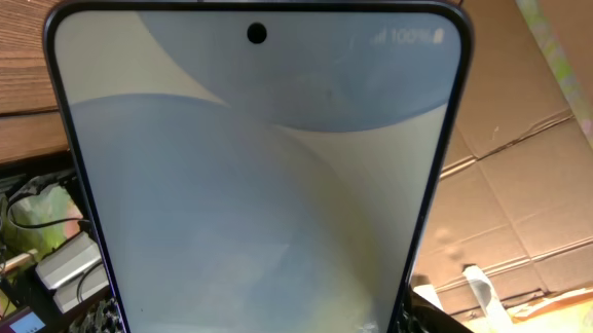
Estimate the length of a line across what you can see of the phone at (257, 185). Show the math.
Real size ~ 7.4 cm
Opposite edges: (83, 185), (435, 185)
Apparent size = 435 - 83 = 352 px
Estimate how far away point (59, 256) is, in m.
0.610
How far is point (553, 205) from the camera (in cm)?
82.0
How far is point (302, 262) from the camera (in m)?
0.078
